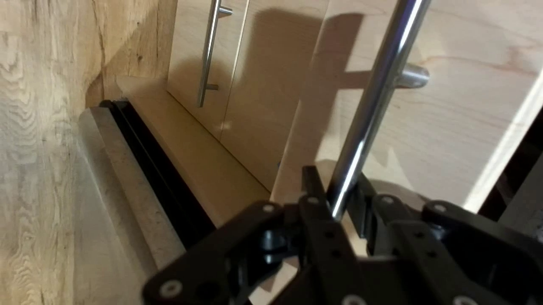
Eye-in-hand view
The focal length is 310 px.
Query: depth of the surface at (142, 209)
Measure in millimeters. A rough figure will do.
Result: 414 millimetres
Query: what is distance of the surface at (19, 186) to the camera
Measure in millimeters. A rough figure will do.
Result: 742 millimetres
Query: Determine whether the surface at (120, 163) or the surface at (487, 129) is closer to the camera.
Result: The surface at (487, 129)
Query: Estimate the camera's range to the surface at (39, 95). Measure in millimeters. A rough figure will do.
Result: 686 millimetres
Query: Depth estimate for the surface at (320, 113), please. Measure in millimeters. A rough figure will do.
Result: 189 millimetres
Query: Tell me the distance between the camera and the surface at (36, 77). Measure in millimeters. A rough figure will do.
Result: 669 millimetres
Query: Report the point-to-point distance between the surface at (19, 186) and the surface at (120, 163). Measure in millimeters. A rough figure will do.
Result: 432 millimetres
